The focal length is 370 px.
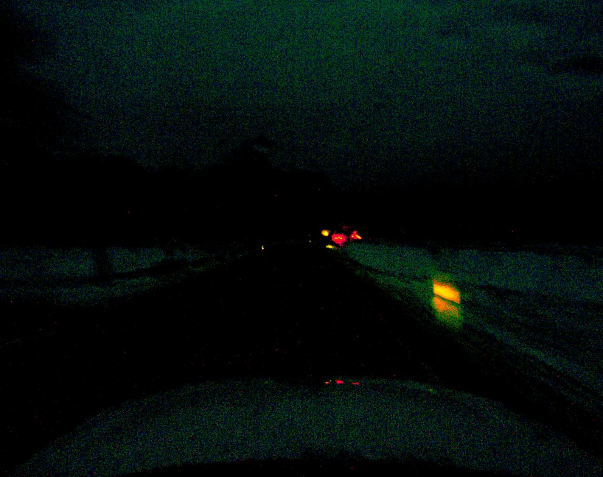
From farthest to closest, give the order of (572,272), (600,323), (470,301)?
(572,272) → (470,301) → (600,323)

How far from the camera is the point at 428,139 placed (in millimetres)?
6263

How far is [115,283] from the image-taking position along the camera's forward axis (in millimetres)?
12531

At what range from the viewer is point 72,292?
21.1 ft

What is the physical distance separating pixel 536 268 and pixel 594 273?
3.11m

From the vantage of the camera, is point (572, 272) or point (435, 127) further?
point (572, 272)

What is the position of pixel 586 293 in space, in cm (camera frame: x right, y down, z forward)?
(1054, 201, 1370)

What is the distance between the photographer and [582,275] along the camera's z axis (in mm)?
20236

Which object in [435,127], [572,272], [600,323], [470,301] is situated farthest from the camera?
[572,272]

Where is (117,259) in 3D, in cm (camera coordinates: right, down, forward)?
(-1133, 128, 2249)

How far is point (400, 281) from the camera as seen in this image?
14.6 metres

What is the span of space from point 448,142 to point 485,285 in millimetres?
9906

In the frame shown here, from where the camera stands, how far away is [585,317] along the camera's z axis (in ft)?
28.3

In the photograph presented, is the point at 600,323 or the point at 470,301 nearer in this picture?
the point at 600,323

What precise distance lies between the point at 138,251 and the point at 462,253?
103ft

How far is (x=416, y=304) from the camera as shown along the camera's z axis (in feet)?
27.2

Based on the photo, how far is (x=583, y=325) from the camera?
8043 mm

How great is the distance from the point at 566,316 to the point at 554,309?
0.83 meters

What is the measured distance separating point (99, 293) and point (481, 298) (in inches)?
451

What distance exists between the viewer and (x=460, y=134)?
605 cm

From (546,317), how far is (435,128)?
18.2 feet

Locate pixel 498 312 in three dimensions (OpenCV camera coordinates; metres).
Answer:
(4.79, 1.77, 8.99)
